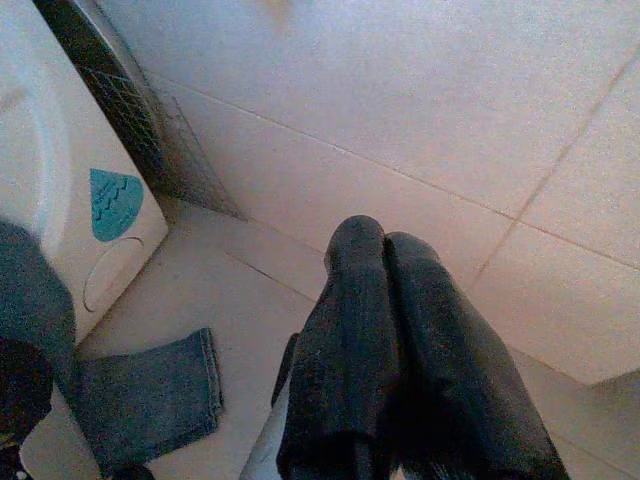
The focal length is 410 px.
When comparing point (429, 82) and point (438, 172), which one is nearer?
point (429, 82)

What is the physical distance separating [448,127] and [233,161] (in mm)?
353

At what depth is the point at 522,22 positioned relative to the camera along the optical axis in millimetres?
285

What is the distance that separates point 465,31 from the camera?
12.13 inches

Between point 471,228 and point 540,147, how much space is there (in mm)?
144

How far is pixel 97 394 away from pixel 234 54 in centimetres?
51.3

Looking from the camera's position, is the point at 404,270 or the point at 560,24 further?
the point at 560,24

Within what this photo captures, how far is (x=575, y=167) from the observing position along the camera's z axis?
0.35m

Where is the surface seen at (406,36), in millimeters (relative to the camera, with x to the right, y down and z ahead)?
(71, -163, 334)

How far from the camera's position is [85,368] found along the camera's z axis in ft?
2.01

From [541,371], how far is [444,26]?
0.56 m

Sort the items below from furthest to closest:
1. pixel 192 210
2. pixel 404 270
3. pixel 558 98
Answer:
pixel 192 210 → pixel 558 98 → pixel 404 270

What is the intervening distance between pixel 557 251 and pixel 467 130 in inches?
7.18

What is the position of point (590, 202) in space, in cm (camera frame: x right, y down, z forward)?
(25.1, -3.0, 37.7)

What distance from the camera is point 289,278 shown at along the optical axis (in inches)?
28.21

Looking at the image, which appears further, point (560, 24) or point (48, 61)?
point (48, 61)

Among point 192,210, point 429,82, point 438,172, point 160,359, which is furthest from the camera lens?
point 192,210

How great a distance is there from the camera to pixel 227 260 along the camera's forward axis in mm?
735

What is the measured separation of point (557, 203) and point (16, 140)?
54.2 centimetres

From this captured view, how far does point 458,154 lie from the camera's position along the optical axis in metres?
0.40

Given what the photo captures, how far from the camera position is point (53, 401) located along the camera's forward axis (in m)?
0.42

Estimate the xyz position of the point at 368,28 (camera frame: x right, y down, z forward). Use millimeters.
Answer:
(41, -174, 344)

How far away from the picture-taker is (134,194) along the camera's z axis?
0.58m
